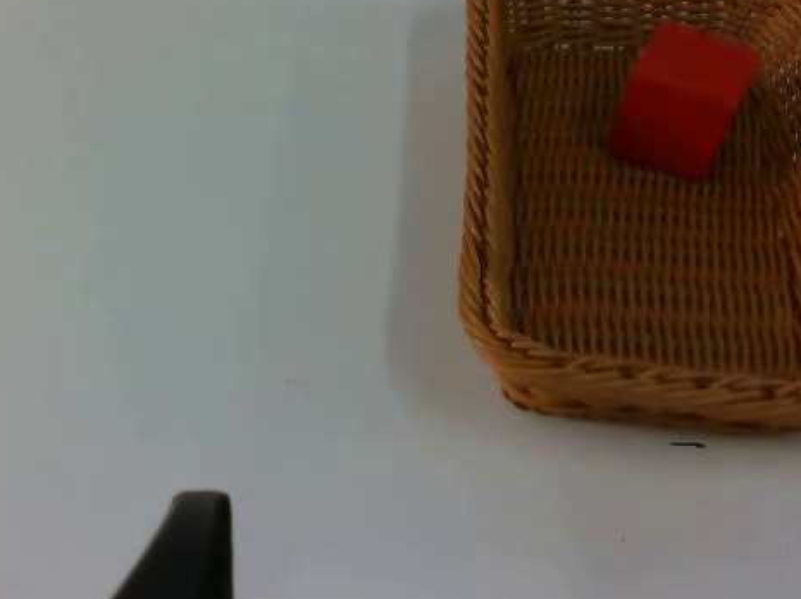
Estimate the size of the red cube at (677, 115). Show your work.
Actual span ≈ 6.8 cm
Opposite edges: (660, 170), (705, 33)
Span in the image = √((705 - 660)² + (170 - 33)²) = 144 px
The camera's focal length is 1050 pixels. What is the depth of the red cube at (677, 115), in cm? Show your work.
Depth = focal length · actual span / span in the image = 1050 · 6.8 / 144 = 49.6 cm
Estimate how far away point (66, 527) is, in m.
0.423
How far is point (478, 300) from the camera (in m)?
0.414
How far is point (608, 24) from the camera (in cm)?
58.6
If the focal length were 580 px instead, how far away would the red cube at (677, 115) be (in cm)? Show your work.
Depth = focal length · actual span / span in the image = 580 · 6.8 / 144 = 27.4 cm
